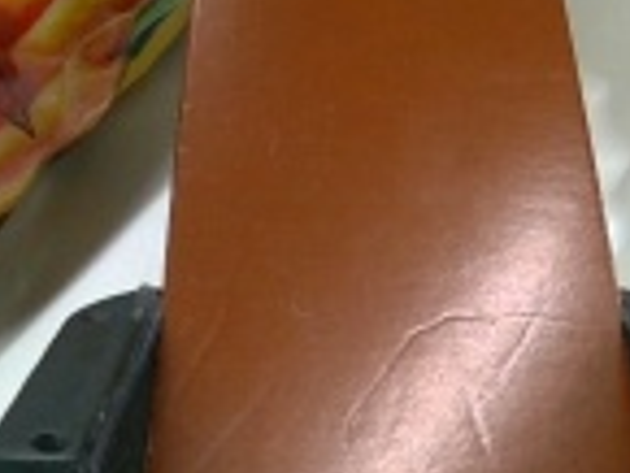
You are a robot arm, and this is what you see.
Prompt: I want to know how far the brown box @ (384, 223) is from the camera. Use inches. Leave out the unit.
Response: 3.9

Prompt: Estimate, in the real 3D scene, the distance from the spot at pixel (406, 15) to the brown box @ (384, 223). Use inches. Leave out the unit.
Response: 1.5

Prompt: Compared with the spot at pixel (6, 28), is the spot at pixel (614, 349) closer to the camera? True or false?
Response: true

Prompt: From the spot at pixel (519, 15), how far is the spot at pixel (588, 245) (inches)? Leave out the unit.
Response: 1.6

